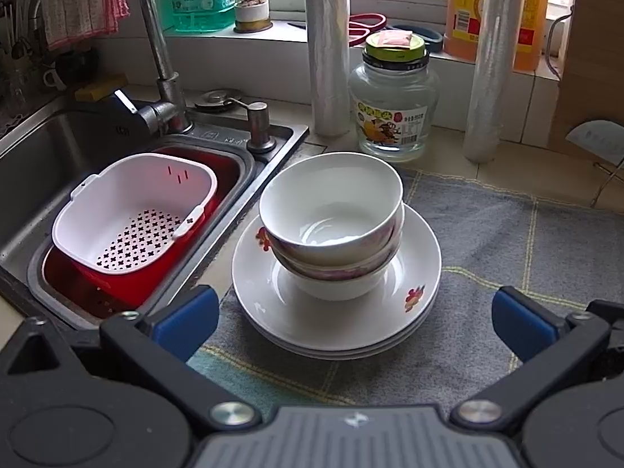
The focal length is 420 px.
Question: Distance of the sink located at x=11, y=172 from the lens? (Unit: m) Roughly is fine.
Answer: I'd say 0.64 meters.

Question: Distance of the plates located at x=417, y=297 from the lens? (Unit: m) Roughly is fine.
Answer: I'd say 0.34 meters.

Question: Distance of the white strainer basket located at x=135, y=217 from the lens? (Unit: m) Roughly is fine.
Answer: I'd say 0.56 meters.

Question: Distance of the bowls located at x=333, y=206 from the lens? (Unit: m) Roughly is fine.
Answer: I'd say 0.36 meters.

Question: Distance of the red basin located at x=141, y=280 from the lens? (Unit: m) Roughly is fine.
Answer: I'd say 0.39 meters.

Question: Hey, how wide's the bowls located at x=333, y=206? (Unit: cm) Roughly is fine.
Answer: Probably around 11 centimeters.

